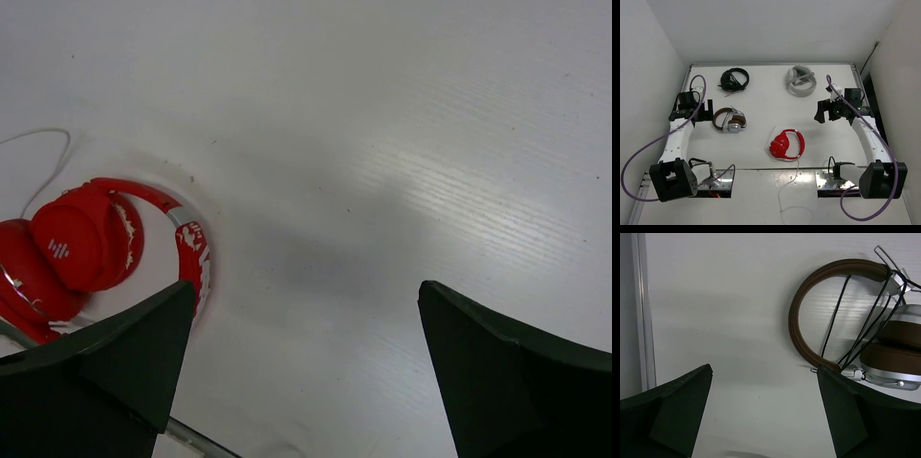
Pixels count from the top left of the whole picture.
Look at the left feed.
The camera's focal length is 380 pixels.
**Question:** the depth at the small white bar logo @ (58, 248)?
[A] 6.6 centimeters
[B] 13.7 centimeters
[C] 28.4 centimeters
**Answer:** [C] 28.4 centimeters

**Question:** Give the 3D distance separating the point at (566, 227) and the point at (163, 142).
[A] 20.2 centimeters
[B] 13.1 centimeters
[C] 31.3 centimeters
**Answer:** [C] 31.3 centimeters

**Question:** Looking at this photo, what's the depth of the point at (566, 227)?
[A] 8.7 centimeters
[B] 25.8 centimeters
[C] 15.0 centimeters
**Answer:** [B] 25.8 centimeters

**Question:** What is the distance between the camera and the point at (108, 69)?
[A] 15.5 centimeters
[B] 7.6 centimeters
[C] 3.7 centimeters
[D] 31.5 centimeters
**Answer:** [D] 31.5 centimeters

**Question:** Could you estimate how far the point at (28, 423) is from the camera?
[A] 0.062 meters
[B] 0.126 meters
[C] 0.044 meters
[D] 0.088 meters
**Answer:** [A] 0.062 meters

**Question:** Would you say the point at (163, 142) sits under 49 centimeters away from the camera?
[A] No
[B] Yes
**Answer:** [B] Yes

